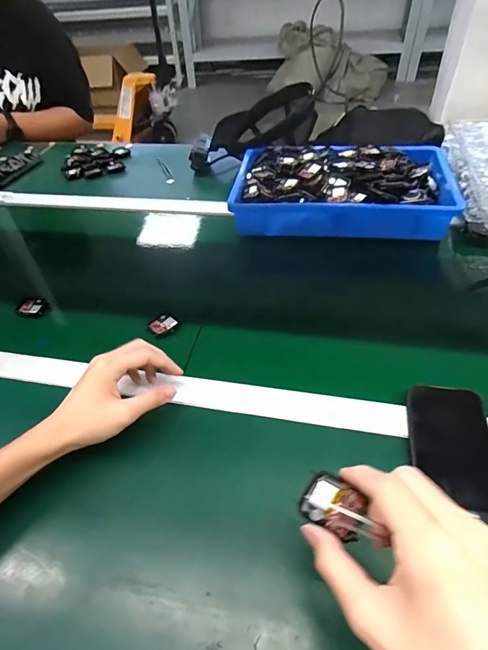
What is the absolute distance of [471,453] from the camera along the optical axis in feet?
1.293

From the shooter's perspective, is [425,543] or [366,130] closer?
[425,543]

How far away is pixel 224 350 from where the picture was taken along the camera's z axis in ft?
1.807

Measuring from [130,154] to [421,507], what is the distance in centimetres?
103.7

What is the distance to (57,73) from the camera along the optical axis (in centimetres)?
118.7

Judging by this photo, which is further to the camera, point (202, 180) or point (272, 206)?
point (202, 180)

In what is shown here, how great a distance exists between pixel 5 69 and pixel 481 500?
1397mm

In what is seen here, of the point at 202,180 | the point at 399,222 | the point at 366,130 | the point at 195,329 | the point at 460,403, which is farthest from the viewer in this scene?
the point at 202,180

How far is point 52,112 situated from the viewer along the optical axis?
122.5 centimetres

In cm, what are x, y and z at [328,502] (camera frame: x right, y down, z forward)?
(6.0, 12.7, 27.1)

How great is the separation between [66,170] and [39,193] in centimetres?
8.5

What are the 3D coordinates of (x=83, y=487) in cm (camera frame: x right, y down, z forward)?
(-18.3, 18.5, 42.5)

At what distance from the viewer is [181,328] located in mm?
572

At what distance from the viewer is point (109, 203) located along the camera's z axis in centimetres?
87.2

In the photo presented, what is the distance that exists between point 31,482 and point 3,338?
2.650ft

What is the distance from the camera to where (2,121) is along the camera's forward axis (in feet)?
3.712

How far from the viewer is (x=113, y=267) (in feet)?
4.954

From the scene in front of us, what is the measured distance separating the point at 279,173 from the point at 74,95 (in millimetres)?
849

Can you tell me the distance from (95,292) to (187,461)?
1.157 metres

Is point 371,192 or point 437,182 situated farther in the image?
point 437,182

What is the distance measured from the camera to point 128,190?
3.131 feet

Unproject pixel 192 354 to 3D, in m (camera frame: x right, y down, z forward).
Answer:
(-0.072, 0.042, 0.540)

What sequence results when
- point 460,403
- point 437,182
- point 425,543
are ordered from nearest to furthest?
point 425,543
point 460,403
point 437,182
